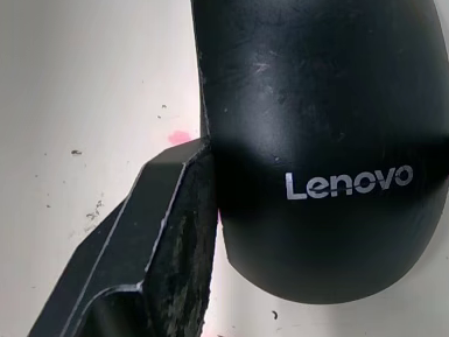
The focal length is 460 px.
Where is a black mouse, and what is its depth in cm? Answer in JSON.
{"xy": [329, 117], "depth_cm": 9.5}
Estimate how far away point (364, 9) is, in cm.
10.5
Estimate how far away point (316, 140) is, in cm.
9.3
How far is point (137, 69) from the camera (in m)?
0.14
